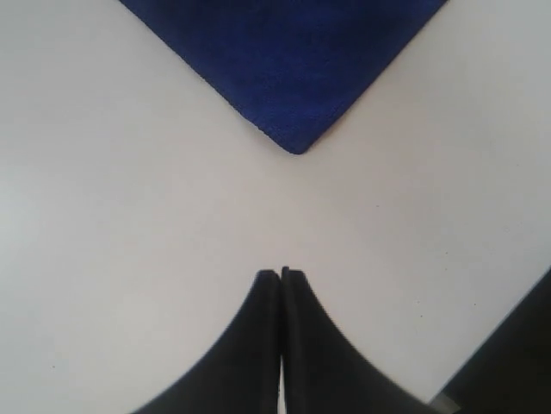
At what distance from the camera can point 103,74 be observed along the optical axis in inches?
12.52

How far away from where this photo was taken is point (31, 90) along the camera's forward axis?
1.047 ft

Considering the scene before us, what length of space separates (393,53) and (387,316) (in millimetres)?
182

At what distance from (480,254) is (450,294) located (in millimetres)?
34

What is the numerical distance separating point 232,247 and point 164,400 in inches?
9.17

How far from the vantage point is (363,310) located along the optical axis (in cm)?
28.5

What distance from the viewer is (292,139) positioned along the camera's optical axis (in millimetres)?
298

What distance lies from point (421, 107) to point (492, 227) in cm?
9.5

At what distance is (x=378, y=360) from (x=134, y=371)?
0.533ft

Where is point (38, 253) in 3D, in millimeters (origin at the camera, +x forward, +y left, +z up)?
(302, 166, -46)

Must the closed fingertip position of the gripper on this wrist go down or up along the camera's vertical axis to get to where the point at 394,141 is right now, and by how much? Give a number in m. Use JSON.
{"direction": "up", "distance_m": 0.065}

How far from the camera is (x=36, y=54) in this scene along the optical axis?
32.3 cm

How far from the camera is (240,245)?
0.294 metres

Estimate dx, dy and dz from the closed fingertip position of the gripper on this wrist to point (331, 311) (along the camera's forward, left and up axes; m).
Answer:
(0.166, -0.037, -0.051)

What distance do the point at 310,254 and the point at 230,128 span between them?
10.7cm

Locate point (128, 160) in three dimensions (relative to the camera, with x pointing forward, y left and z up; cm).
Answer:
(30.8, 10.5, 1.9)

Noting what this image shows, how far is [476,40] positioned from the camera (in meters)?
0.305

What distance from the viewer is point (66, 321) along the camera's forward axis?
0.295 m

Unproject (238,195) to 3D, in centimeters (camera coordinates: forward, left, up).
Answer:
(30.0, 2.6, -0.5)

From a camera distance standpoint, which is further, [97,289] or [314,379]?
[97,289]

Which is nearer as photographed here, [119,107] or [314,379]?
[314,379]

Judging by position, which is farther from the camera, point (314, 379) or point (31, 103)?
point (31, 103)

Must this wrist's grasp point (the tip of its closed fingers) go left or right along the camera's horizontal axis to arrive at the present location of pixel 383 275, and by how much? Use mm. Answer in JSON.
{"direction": "right", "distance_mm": 72}

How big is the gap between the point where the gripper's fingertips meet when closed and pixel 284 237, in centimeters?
17.4

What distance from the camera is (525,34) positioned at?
303 mm
